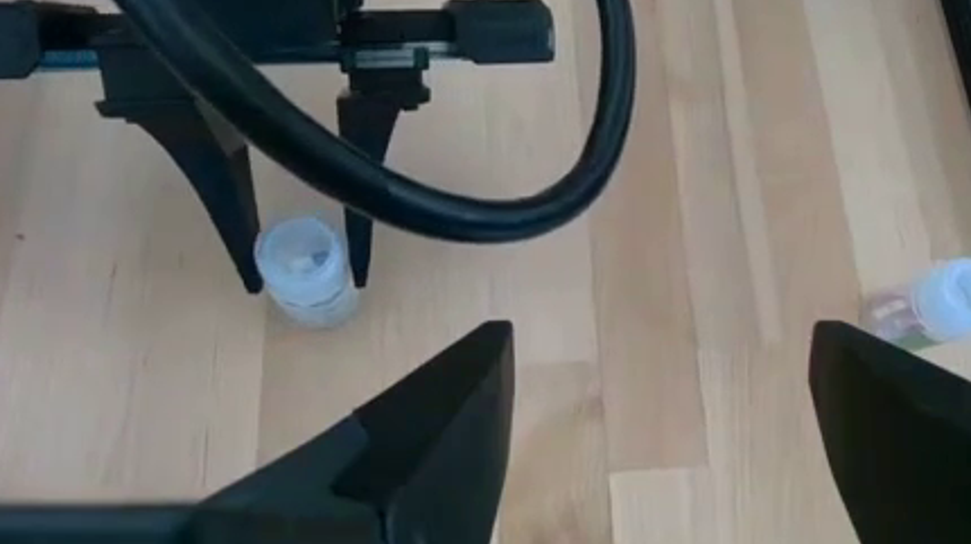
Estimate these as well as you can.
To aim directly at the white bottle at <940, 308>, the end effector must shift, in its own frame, down.
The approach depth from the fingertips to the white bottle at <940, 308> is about 7.7 inches.
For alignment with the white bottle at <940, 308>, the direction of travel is right.
